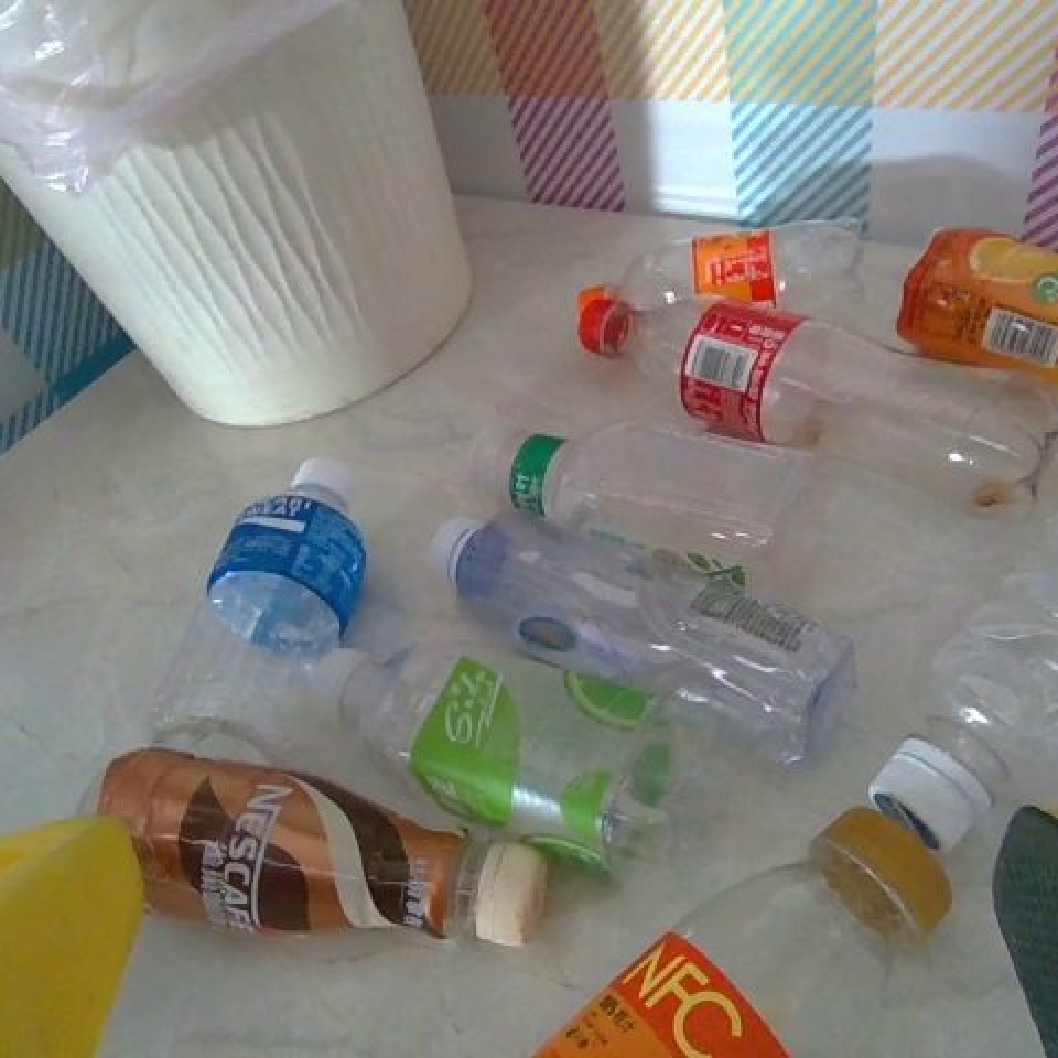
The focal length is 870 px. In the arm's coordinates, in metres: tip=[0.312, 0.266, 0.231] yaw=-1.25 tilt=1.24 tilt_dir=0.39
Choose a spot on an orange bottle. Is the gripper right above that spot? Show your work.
Orange bottle: pixel (730, 979)
Spot straight below the gripper: below the image
Error right in the image ≈ 0.010 m
Error up in the image ≈ 0.034 m
Image right, in the arm's axes = (cos(yaw), sin(yaw)) = (cos(-1.25), sin(-1.25)) = (0.315, -0.949)
Image up, in the arm's axes = (-sin(yaw), cos(yaw)) = (0.949, 0.315)
Move = error right · image right + error up · image up = 0.010 · (0.315, -0.949) + 0.034 · (0.949, 0.315) = (0.035, 0.001) m
Target = tip + move = (0.312, 0.266) + (0.035, 0.001) = (0.347, 0.267) m
Distance to move = √(0.035² + 0.001²) = 0.035 m
Lined up (within 0.02 m)? 0.035 ≥ 0.02, so no
